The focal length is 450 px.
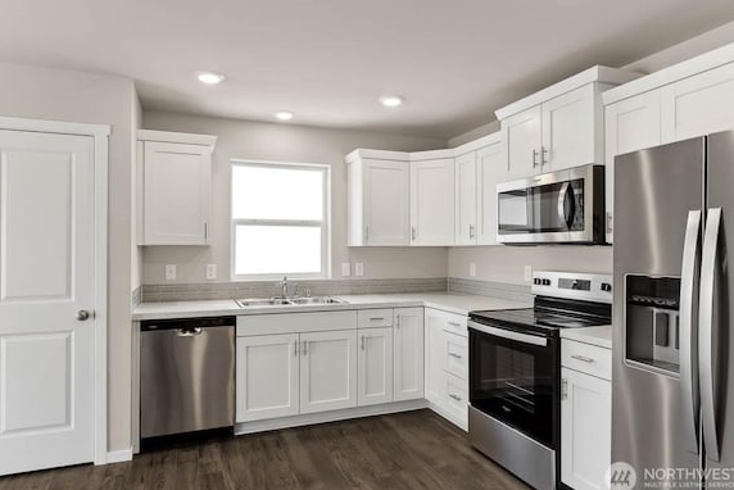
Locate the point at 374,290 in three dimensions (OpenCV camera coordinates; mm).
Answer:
(64, 439, 4364)

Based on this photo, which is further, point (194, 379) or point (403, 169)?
point (403, 169)

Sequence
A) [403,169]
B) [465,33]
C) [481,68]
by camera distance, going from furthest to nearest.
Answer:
[403,169] → [481,68] → [465,33]

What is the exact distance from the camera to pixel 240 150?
3.89 m

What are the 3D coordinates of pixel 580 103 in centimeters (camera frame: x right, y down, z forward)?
(121, -81, 260)

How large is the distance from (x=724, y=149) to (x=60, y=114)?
335 cm

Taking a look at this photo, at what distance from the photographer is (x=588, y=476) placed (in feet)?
7.43

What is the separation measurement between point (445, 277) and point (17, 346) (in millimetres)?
3570

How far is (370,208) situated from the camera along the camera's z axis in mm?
4013

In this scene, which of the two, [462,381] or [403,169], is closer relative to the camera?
[462,381]

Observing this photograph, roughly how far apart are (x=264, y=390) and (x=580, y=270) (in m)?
2.38

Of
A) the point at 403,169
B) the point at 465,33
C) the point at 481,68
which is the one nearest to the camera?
the point at 465,33

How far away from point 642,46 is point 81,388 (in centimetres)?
388

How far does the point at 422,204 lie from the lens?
13.5 ft

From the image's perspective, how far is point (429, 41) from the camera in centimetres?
245

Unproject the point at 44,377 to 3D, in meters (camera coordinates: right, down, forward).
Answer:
(-1.98, 0.82, 2.71)

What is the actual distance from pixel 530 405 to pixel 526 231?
108 centimetres

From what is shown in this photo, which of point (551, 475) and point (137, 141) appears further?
point (137, 141)

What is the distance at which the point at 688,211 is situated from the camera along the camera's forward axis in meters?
1.68

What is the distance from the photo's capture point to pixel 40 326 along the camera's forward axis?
8.85 ft

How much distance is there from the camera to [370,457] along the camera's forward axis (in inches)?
117

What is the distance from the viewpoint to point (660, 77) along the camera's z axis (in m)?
2.23

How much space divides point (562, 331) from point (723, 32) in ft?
5.60
